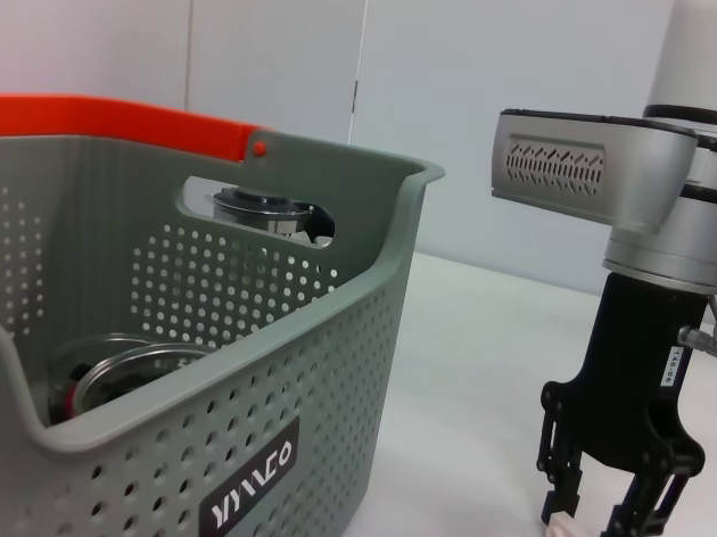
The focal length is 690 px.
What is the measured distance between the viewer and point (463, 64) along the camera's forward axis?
866 mm

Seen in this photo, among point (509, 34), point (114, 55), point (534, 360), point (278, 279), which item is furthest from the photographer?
point (509, 34)

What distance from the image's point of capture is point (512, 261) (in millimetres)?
894

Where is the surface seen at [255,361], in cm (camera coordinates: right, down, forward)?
(-2.9, 2.6, 19.4)

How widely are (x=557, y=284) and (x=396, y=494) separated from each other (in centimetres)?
53.9

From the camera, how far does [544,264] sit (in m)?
0.879

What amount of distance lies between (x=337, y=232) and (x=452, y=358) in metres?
0.245

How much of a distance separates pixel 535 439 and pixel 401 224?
25.6cm

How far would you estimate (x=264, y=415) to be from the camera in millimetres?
223

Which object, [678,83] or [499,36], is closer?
[678,83]

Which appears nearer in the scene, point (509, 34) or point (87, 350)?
point (87, 350)

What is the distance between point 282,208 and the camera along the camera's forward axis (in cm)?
56.0

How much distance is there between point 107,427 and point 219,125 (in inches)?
11.68

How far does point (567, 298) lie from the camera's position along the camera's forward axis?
813mm

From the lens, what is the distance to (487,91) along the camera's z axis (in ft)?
2.827

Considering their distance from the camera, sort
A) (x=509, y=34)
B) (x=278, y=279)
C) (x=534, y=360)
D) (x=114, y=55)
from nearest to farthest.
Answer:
(x=278, y=279) < (x=114, y=55) < (x=534, y=360) < (x=509, y=34)

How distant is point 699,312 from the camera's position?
29.5 centimetres

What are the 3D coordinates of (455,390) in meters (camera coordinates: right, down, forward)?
(0.076, 0.096, 0.542)

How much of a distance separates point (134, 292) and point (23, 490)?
1.083 ft

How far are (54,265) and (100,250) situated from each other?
0.095 feet

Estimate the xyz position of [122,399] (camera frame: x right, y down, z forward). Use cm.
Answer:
(-5.4, 3.0, 16.0)

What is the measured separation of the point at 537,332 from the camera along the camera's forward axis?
0.691 m
